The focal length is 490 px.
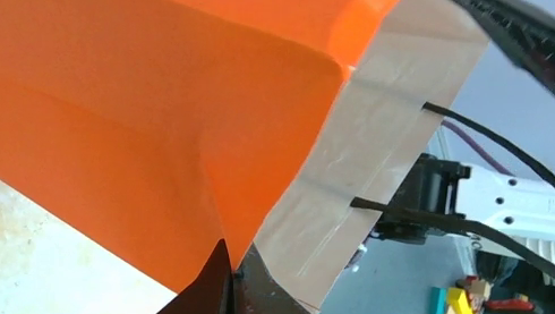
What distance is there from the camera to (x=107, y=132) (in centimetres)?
13.7

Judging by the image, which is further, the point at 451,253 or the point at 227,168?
the point at 451,253

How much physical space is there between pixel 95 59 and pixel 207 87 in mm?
35

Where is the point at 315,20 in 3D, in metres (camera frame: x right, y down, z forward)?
(0.007, -0.026, 0.097)

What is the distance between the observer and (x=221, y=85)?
110 mm

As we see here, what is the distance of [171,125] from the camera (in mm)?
123

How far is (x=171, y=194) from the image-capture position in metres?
0.137

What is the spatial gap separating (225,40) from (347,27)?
0.081ft

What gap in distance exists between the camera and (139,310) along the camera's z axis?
38.7cm

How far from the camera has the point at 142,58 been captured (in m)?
0.116

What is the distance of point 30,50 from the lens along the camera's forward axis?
0.135 m

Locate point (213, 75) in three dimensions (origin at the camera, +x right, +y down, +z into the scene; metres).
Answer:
(-0.014, -0.018, 0.109)

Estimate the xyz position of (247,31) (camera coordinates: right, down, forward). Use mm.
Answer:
(-6, -25, 100)

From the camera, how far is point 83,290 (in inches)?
13.66

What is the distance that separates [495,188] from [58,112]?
42.3 centimetres

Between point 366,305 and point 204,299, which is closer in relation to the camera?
point 204,299

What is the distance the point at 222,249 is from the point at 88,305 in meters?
0.271

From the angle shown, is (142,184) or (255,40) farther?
(142,184)

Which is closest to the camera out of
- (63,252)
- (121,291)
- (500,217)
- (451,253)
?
(63,252)

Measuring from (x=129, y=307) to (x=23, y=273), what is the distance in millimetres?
95

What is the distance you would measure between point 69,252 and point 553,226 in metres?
0.410

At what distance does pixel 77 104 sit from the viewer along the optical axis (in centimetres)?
13.7

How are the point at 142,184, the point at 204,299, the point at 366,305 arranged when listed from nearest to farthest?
the point at 204,299
the point at 142,184
the point at 366,305
